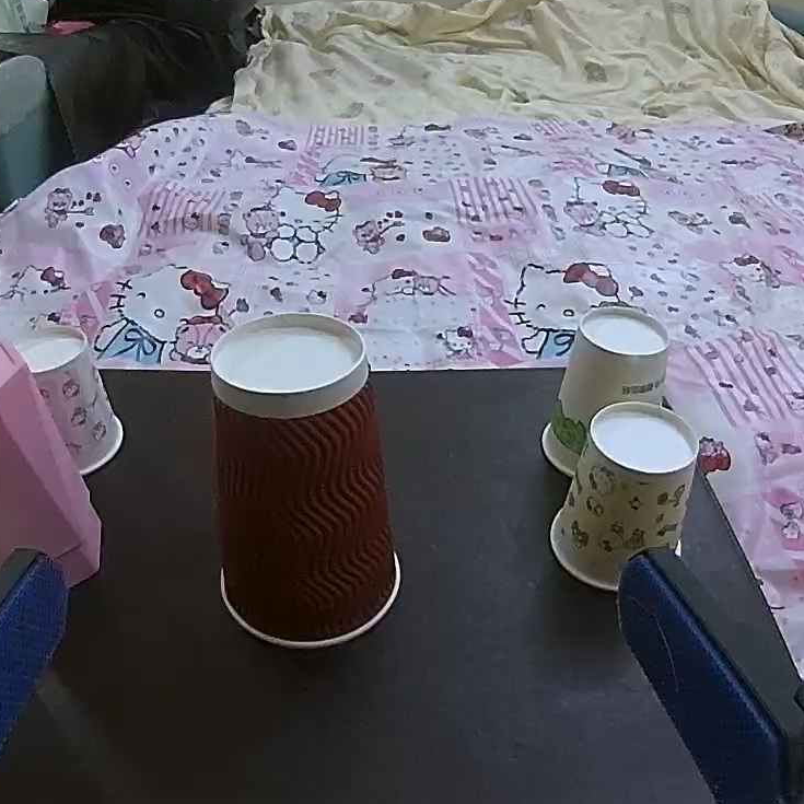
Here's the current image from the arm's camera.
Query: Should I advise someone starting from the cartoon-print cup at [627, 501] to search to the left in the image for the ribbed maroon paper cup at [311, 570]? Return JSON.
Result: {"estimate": "yes"}
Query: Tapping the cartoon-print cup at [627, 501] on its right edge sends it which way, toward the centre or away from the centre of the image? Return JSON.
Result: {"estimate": "toward the centre"}
